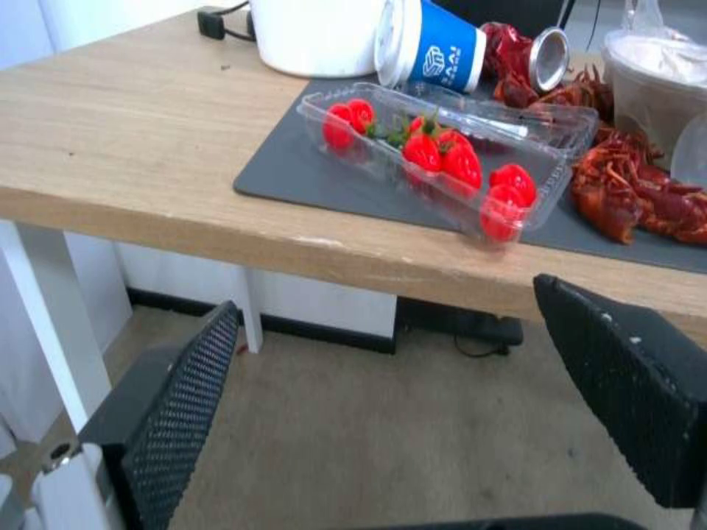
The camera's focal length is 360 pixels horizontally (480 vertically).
<question>How far into the scene is point column 671, row 175, counting from the camera?</question>
<answer>0.287 meters</answer>
<question>Hey, which is nearer the camera, point column 199, row 128 or point column 412, row 34?</question>
<answer>point column 199, row 128</answer>
<question>How far back from point column 383, row 129 is point column 245, row 377 along the optical axis?</question>
<answer>0.733 meters</answer>
<question>What distance separates point column 279, row 124 from the camera?</question>
<answer>0.338 meters</answer>
